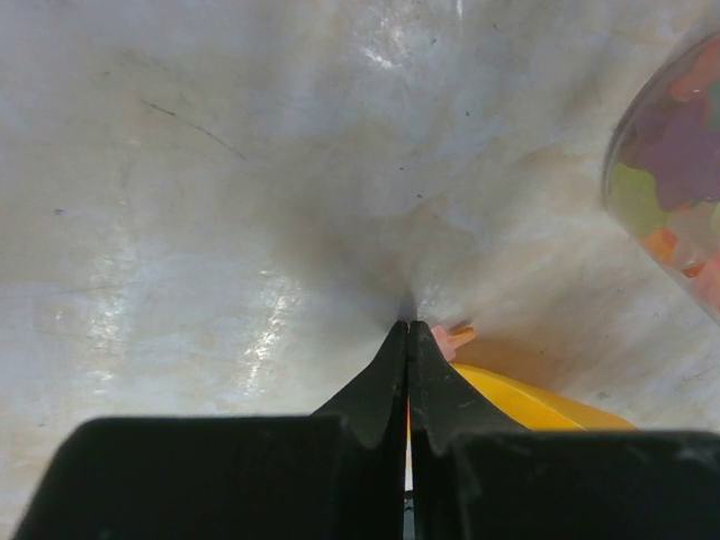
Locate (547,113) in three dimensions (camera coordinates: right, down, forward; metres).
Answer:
(0.044, -0.036, 0.109)

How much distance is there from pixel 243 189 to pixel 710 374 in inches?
10.80

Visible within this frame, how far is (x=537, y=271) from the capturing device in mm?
148

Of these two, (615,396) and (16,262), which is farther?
(615,396)

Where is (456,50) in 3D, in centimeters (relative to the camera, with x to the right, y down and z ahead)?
(1.9, -4.3, 9.4)

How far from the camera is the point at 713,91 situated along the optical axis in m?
0.10

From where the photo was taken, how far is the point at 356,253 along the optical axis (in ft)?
0.41

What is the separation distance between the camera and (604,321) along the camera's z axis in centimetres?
18.0

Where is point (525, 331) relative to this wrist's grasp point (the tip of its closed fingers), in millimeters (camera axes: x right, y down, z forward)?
(44, 3, 21)

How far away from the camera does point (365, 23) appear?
3.42 inches

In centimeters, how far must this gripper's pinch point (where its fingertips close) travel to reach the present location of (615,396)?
15.0

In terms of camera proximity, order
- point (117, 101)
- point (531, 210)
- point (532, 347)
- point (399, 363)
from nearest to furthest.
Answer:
point (117, 101)
point (399, 363)
point (531, 210)
point (532, 347)

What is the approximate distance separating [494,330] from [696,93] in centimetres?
9.2

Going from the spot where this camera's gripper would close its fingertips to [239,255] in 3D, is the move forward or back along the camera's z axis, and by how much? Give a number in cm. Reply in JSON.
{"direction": "back", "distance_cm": 3.3}

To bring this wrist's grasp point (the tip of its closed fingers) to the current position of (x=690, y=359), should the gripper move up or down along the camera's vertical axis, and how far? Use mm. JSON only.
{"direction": "down", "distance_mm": 26}

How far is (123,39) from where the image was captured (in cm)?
8.1

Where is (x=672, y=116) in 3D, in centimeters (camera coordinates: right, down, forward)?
(7.3, -3.6, 10.6)

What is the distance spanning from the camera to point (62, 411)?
136 mm

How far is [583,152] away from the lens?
120mm

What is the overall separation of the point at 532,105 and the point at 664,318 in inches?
5.42

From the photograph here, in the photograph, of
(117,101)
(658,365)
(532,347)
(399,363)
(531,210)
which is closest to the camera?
(117,101)

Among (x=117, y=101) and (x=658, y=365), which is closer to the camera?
(x=117, y=101)

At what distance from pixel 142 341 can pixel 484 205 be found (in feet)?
0.30

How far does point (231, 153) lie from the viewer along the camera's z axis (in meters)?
0.10

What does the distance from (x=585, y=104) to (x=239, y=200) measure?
0.08 metres

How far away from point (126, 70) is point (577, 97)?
3.63 inches
